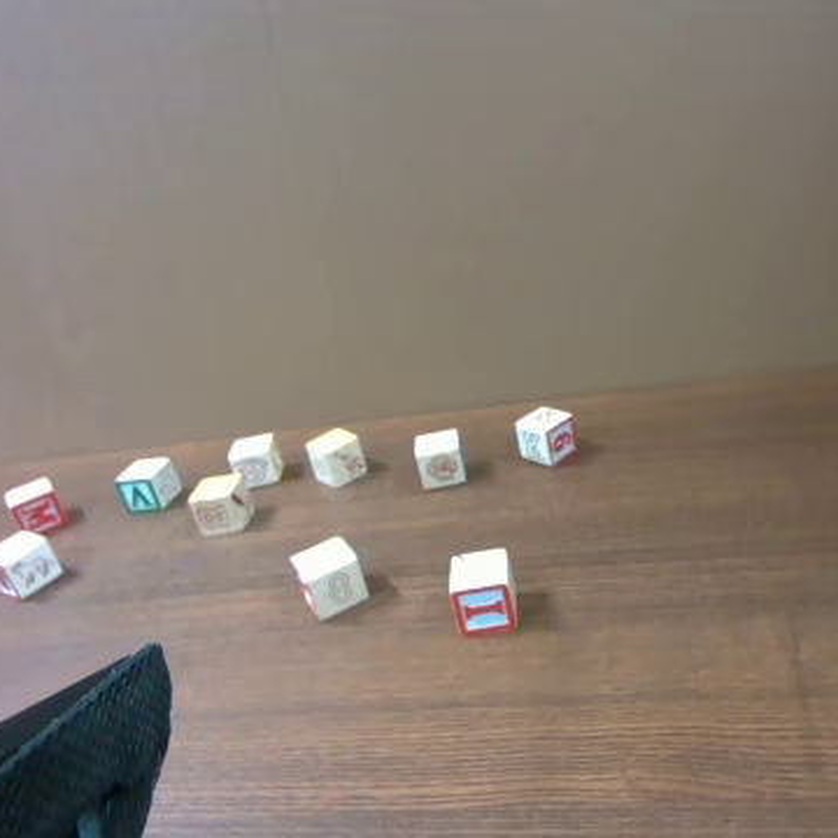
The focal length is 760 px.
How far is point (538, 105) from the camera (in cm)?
54.3
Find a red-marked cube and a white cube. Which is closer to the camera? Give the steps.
Red-marked cube: at (33, 501), depth ≈ 55.5 cm
White cube: at (334, 583), depth ≈ 41.1 cm
Comparison: 41.1 < 55.5
Closer to the camera: white cube
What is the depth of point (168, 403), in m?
0.669
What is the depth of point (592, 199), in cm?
57.0
